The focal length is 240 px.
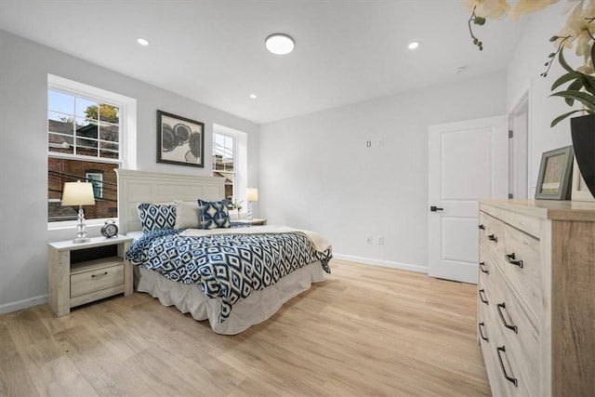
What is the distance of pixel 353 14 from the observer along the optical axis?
2.01 metres

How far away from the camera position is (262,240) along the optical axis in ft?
7.57

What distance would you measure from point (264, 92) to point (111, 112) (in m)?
2.04

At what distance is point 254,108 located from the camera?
4.17 m

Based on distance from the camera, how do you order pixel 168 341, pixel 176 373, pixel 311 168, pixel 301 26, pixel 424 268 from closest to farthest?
pixel 176 373 < pixel 168 341 < pixel 301 26 < pixel 424 268 < pixel 311 168

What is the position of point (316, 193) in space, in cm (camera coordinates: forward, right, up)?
(436, 35, 8)

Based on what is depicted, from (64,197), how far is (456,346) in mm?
3610

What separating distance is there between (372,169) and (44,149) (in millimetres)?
4012

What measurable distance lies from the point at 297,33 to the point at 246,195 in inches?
114

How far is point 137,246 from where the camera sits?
2.49 m

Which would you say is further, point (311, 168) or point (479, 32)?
point (311, 168)

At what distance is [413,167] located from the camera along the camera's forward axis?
3.46 m

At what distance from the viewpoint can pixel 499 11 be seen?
0.59 metres

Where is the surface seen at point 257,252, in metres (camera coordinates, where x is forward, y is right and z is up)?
(2.06, -0.34, -0.47)

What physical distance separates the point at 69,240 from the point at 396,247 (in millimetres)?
4105

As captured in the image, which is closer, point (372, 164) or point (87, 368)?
point (87, 368)

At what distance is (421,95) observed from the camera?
11.1 feet

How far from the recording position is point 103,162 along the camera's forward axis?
10.00 feet

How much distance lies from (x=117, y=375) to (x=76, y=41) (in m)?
3.00

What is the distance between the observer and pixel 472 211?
2939 mm

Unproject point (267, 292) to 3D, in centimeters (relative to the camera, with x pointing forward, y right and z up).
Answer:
(220, -28, -87)

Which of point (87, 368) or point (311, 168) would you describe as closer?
point (87, 368)

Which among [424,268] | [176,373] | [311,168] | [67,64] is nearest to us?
[176,373]
